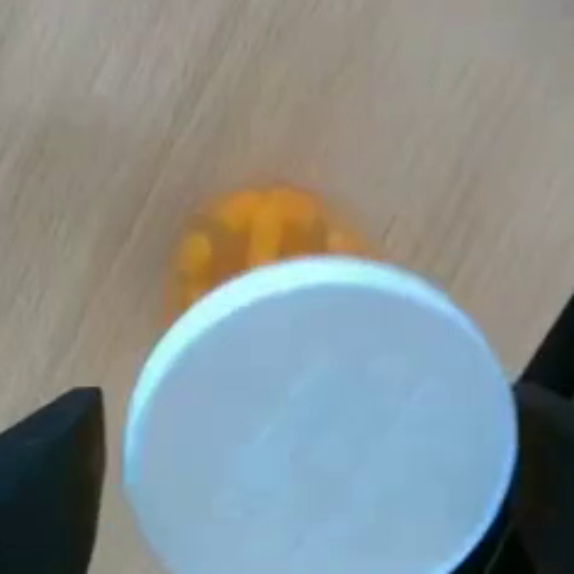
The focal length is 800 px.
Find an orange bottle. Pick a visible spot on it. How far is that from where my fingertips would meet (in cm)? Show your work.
Where the fingertips would meet: at (324, 434), depth ≈ 10.9 cm
Orange bottle: at (327, 446), depth ≈ 8.9 cm
Forward = object depth - fingertip depth = 8.9 - 10.9 = -2.0 cm
Right of the fingertips ≈ -0.2 cm
Down from the fingertips ≈ -0.2 cm
Total distance = sqrt(forward^2 + right^2 + down^2) = sqrt((-2.0)^2 + (-0.2)^2 + (-0.2)^2) = 2.0 cm
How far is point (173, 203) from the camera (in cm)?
15.1
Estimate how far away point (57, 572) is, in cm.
8.6
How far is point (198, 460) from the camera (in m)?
0.090
